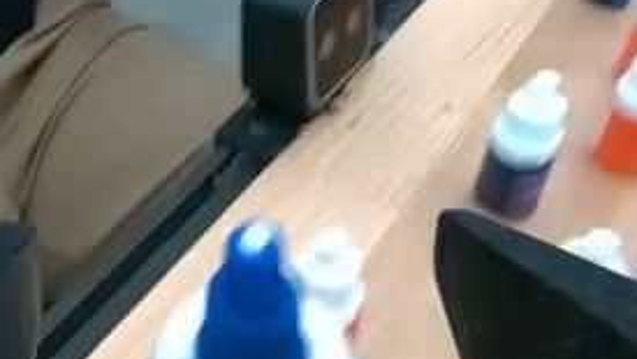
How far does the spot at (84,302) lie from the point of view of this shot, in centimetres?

Approximately 21.7 centimetres.

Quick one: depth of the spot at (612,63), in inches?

Approximately 12.1 inches.

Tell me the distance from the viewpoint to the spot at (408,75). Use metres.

Approximately 0.295 metres.

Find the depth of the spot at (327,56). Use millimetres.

Approximately 256 millimetres.

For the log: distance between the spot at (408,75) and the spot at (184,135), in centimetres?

Approximately 30.6 centimetres.

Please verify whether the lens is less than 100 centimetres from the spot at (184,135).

Yes.

